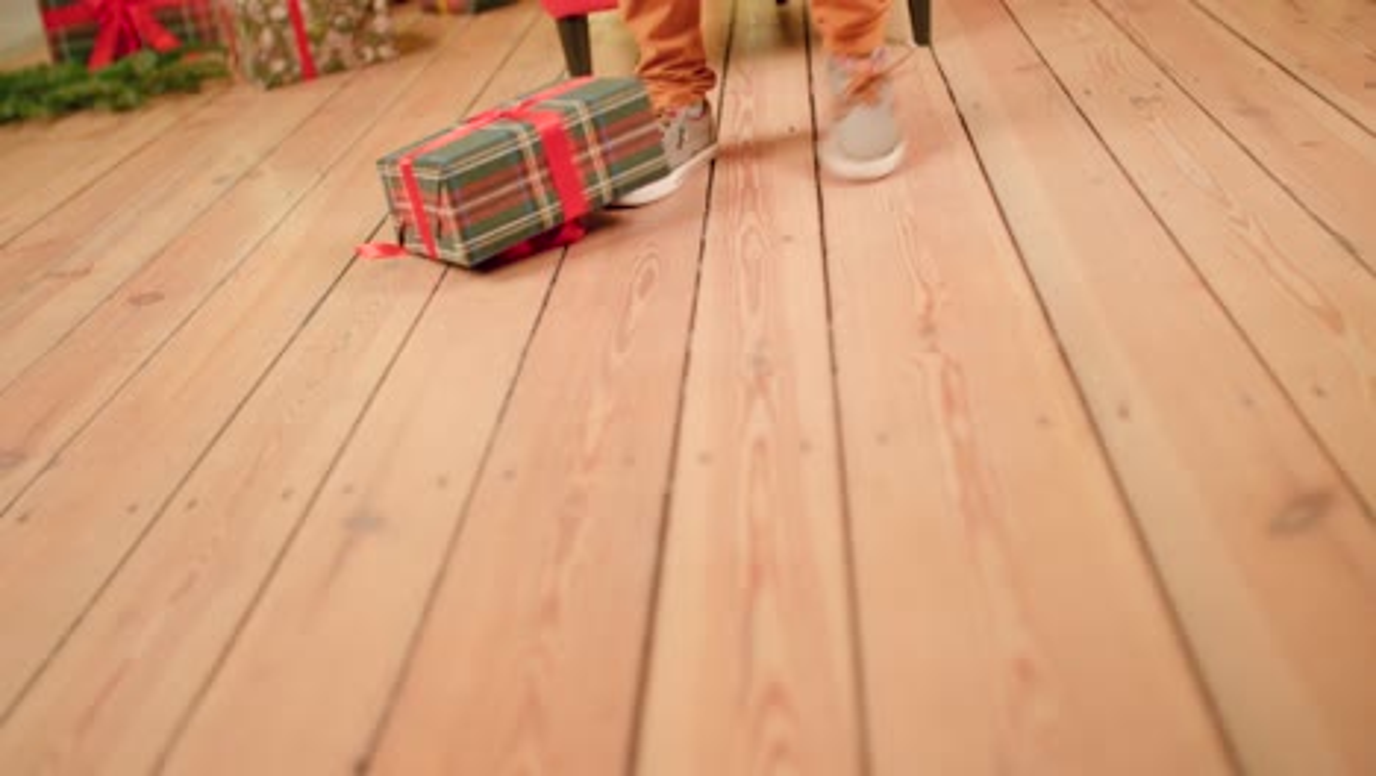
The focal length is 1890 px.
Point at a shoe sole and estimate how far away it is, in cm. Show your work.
Location: (665, 183)
Opposite edges: (615, 207), (715, 151)
Size in the image = √((715 − 615)² + (207 − 151)²) = 115 px
True size ≈ 12.1 cm
Distance = focal length × true size / size in the image = 1890 × 12.1 / 115 = 198.9 cm
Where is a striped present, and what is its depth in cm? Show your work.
Location: (521, 169)
Opposite edges: (392, 218), (657, 121)
Size in the image = √((657 − 392)² + (218 − 121)²) = 282 px
True size ≈ 28.3 cm
Distance = focal length × true size / size in the image = 1890 × 28.3 / 282 = 189.7 cm
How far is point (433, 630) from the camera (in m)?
1.412
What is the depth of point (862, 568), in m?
1.409
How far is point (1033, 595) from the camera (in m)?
1.370
